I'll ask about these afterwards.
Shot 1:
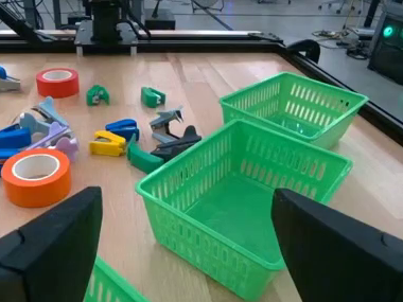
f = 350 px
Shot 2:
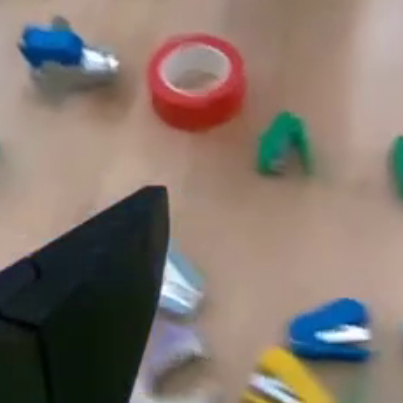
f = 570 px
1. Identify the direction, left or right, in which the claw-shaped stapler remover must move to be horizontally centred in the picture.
left
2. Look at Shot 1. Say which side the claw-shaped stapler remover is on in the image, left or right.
left
